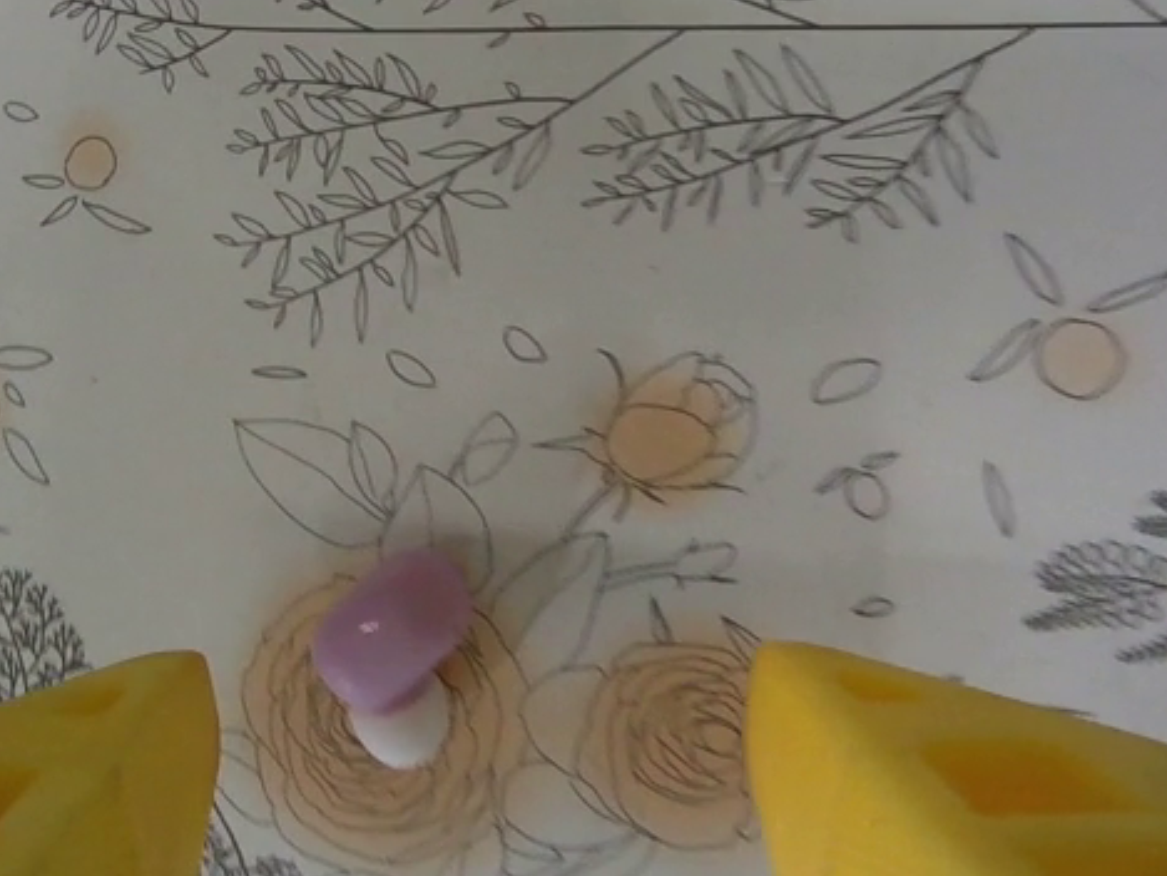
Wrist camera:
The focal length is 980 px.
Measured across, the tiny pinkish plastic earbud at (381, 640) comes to 1.6 cm.
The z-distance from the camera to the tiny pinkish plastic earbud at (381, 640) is 11.7 cm.
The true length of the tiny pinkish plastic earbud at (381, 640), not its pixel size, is 2.4 cm.
